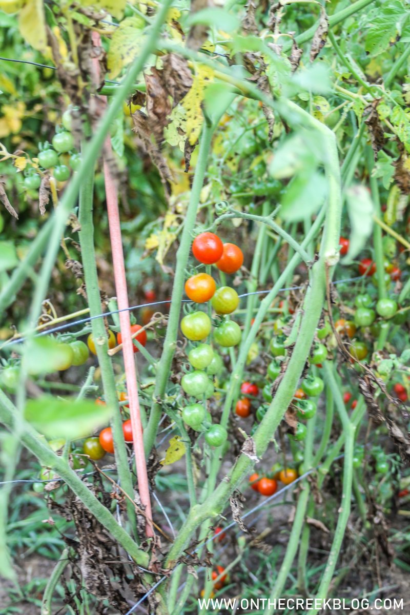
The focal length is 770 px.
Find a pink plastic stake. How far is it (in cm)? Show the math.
Location: (125, 323)
Endpoints: (96, 32), (147, 534)
Size in the image = √((147 − 96)² + (534 − 32)²) = 505 px
Real size ≈ 48.1 cm
Distance = focal length × real size / size in the image = 770 × 48.1 / 505 = 73.3 cm
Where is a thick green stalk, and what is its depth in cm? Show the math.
Location: (103, 340)
Endpoints: (88, 175), (132, 529)
Size in the image = √((132 − 88)² + (529 − 175)²) = 357 px
Real size ≈ 33.5 cm
Distance = focal length × real size / size in the image = 770 × 33.5 / 357 = 72.3 cm
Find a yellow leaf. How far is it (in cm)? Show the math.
Location: (196, 102)
Endpoints: (190, 143), (203, 65)
Size in the image = √((203 − 190)² + (143 − 65)²) = 79 px
Real size ≈ 6.5 cm
Distance = focal length × real size / size in the image = 770 × 6.5 / 79 = 63.4 cm
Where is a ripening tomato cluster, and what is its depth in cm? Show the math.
Location: (203, 330)
Endpoints: (206, 441), (216, 236)
Size in the image = √((216 − 206)² + (441 − 236)²) = 205 px
Real size ≈ 18.9 cm
Distance = focal length × real size / size in the image = 770 × 18.9 / 205 = 71.0 cm
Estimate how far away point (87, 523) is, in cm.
72.0
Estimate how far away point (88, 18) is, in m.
0.59
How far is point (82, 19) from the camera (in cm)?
59.3
